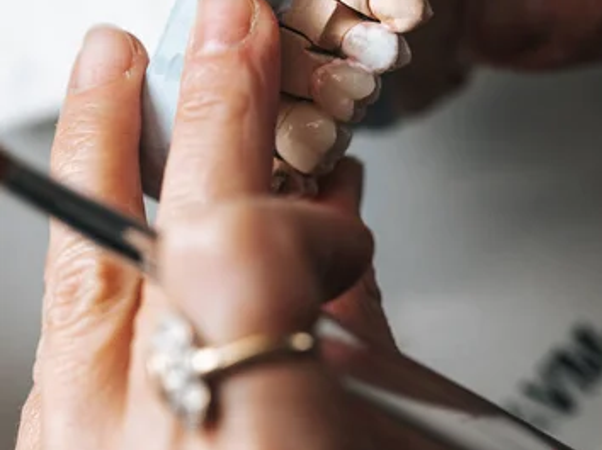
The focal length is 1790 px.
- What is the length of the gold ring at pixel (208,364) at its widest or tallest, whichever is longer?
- 0.8 inches.
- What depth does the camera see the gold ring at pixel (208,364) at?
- 8.2 inches.
